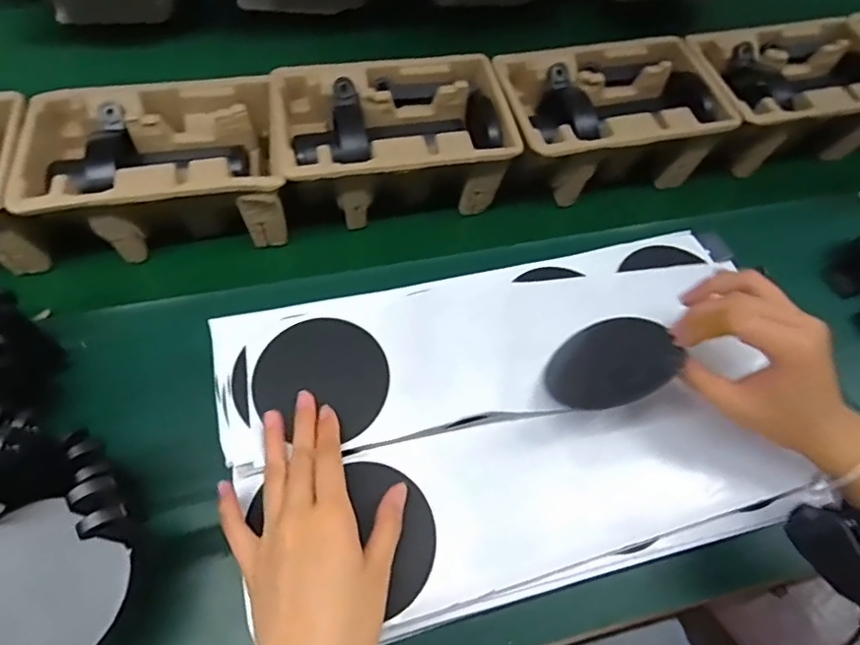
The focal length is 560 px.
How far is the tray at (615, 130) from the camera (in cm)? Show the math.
Endpoints: (516, 165), (738, 127)
Actual size ≈ 24.6 cm
Apparent size = √((738 − 516)² + (165 − 127)²) = 225 px
Depth = focal length × actual size / apparent size = 560 × 24.6 / 225 = 61.2 cm
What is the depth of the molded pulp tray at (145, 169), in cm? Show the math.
Endpoints: (4, 191), (282, 172)
Actual size ≈ 27.2 cm
Apparent size = √((282 − 4)² + (191 − 172)²) = 279 px
Depth = focal length × actual size / apparent size = 560 × 27.2 / 279 = 54.6 cm
